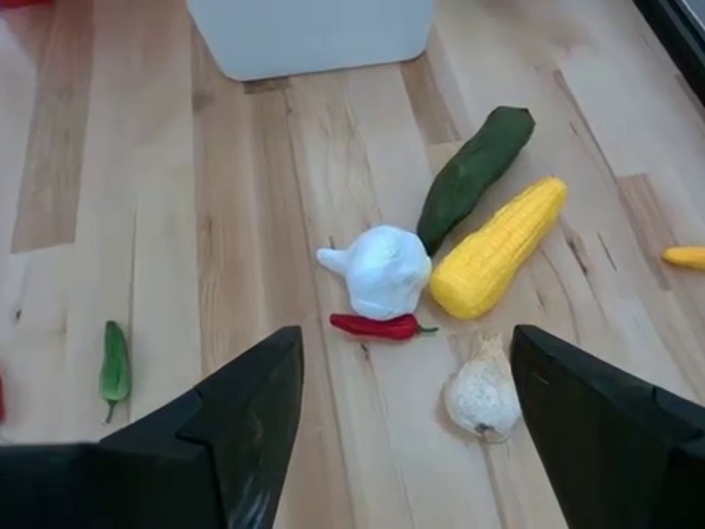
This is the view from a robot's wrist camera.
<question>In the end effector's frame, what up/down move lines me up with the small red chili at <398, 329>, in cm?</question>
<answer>down: 8.1</answer>
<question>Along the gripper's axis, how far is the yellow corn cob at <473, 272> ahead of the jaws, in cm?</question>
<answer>16.7</answer>
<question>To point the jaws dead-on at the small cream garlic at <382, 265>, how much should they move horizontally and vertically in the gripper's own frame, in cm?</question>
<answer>left: 0.1, down: 3.6</answer>
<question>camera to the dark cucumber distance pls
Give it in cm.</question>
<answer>32.0</answer>
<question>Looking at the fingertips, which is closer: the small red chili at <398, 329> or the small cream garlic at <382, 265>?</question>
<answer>small cream garlic</answer>
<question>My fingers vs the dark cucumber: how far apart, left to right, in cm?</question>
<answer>right: 6.5</answer>
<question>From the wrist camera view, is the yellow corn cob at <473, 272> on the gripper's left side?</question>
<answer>No.</answer>
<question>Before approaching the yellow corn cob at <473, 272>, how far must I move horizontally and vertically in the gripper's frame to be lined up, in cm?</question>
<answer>right: 5.3, down: 4.5</answer>
